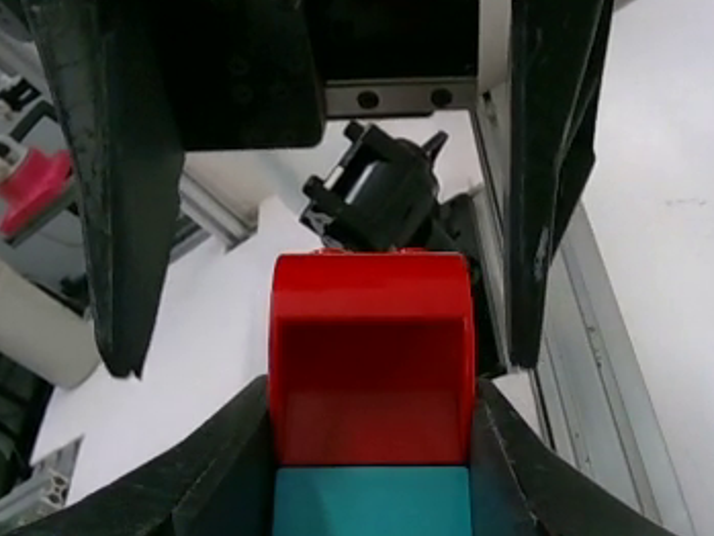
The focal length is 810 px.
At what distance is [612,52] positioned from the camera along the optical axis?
67.3 cm

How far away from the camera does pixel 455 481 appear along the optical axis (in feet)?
0.406

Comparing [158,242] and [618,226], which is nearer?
[158,242]

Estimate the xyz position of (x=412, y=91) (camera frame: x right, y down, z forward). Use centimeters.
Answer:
(1.5, -4.7, 21.4)

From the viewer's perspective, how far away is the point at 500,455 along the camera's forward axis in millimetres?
101

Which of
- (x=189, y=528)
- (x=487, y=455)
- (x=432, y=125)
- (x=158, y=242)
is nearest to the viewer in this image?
(x=189, y=528)

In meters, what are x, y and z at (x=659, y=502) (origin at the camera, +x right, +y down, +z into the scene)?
(0.158, 0.122, 0.404)

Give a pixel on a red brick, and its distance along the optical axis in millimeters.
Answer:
(369,354), 124 millimeters

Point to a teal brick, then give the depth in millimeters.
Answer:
[371, 526], 122 millimeters

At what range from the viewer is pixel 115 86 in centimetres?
16.7

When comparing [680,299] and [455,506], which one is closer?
[455,506]

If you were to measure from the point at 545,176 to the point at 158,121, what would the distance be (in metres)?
0.093

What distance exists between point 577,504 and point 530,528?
0.010 meters

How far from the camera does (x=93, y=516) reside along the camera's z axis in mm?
83

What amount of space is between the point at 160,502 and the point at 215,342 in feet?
2.388

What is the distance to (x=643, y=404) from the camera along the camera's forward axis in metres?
0.448

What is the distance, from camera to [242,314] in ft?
2.639

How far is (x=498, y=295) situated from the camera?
1.906 feet

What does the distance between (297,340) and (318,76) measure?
102 millimetres
